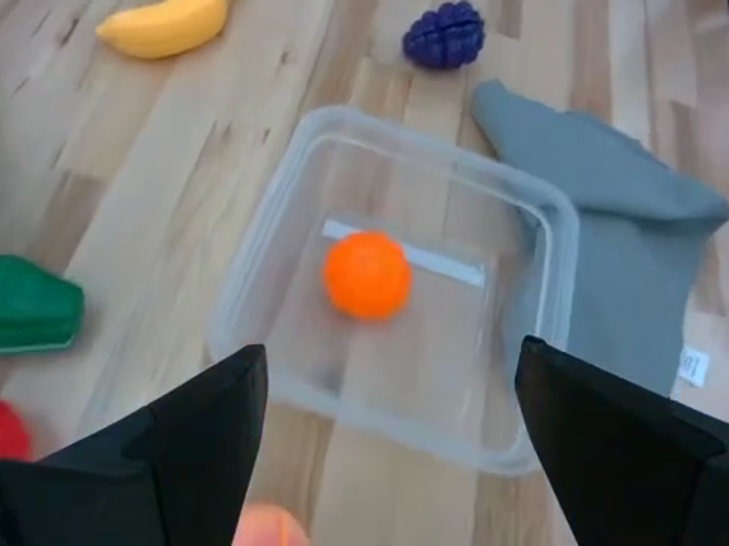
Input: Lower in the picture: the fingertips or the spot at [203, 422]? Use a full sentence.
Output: In the picture, the spot at [203, 422] appears lower than the fingertips.
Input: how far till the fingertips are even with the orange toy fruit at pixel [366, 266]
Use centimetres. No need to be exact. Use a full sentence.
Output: The forward distance from the fingertips along the tool axis to the orange toy fruit at pixel [366, 266] is 17 centimetres.
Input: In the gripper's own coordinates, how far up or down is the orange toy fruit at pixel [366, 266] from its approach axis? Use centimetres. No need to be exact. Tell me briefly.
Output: Move 3 centimetres down.
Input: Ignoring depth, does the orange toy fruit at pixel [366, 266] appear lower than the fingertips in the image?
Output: No.
